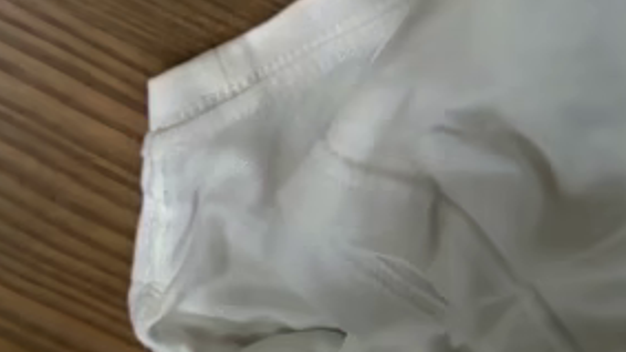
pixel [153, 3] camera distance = 16.9cm
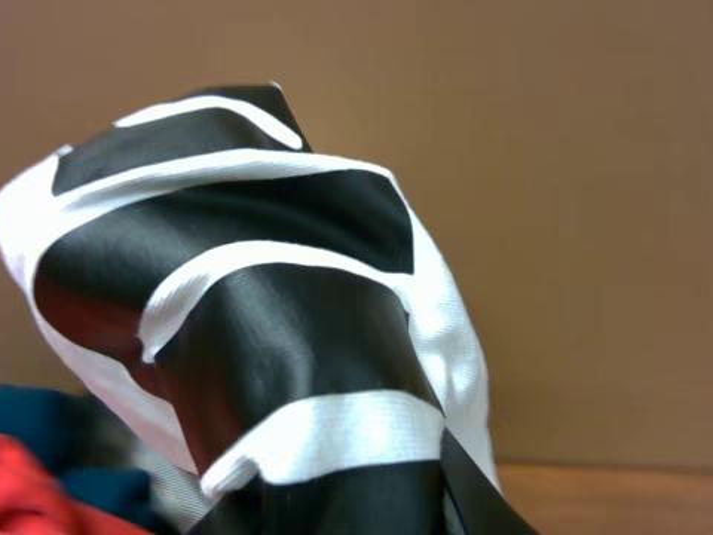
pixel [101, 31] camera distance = 20.0cm
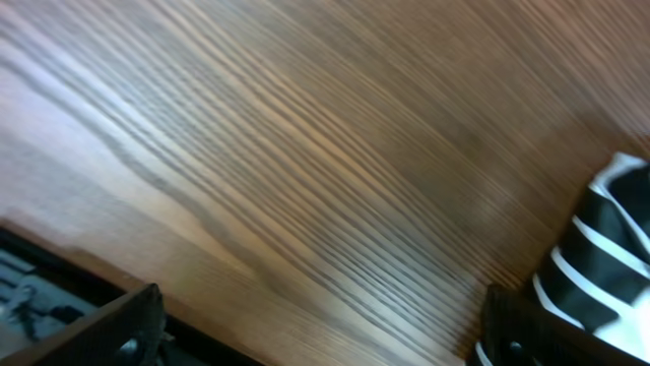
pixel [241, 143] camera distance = 22.9cm
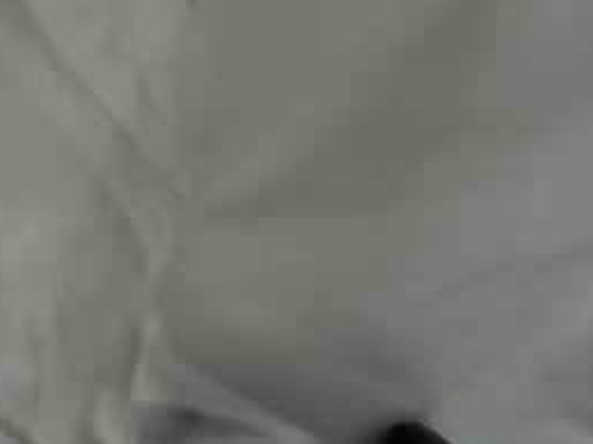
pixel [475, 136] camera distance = 14.5cm
